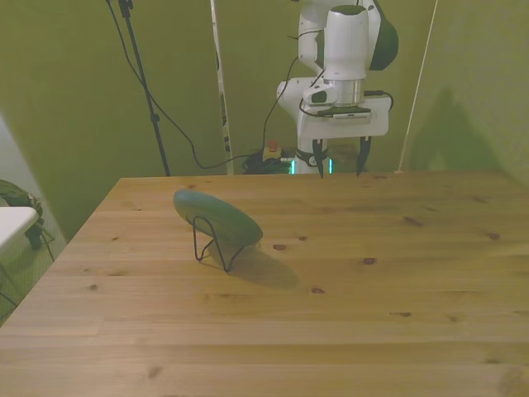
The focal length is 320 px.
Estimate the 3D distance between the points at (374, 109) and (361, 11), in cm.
18.7
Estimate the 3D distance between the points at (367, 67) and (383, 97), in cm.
8.4
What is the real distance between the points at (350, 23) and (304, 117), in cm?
19.0
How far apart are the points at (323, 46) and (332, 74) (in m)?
0.07
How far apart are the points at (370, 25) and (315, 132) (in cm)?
25.3
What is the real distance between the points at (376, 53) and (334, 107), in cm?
14.7
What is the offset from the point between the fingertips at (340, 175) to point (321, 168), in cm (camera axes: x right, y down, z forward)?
-5.1, -1.6, -2.1
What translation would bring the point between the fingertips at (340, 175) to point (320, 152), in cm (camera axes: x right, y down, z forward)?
-5.6, -5.0, -3.8
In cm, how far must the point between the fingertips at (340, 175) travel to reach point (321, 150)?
8.8
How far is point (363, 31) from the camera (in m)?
0.59
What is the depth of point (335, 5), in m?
0.80
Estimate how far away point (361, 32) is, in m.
0.59
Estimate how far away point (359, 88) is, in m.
0.64
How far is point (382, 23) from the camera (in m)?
0.68
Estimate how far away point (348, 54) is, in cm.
60.7
